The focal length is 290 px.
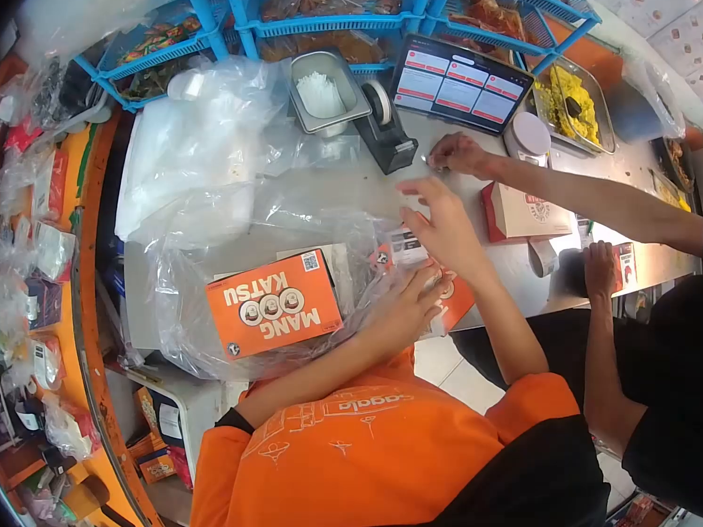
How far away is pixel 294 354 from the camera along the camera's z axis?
36.6 centimetres

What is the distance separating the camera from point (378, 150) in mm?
478

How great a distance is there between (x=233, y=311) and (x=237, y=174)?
0.696 feet

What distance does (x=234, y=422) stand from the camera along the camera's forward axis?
0.306 m

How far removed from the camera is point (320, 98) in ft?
1.524

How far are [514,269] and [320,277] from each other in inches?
14.59

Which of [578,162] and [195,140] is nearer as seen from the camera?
[195,140]

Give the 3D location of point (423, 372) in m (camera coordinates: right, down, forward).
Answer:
(0.342, 0.532, 1.313)

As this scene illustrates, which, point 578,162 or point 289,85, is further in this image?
point 578,162

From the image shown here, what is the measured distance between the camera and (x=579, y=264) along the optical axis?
50.3cm

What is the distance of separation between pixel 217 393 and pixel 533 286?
3.807 feet

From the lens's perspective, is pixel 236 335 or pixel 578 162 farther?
pixel 578 162

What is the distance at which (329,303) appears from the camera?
1.215 ft

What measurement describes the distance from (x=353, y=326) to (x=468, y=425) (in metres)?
0.195

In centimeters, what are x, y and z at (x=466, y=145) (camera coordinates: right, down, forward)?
(18.2, -19.4, 41.5)

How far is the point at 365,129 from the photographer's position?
0.472m

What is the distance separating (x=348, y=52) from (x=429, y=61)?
214 millimetres

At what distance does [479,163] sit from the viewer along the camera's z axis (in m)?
0.401

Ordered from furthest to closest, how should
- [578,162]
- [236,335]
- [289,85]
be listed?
[578,162]
[289,85]
[236,335]

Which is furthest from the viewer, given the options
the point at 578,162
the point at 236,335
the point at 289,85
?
the point at 578,162

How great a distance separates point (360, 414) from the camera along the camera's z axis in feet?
0.820

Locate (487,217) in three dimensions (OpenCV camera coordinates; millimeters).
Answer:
(253, -87, 495)

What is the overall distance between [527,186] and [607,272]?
0.274 meters
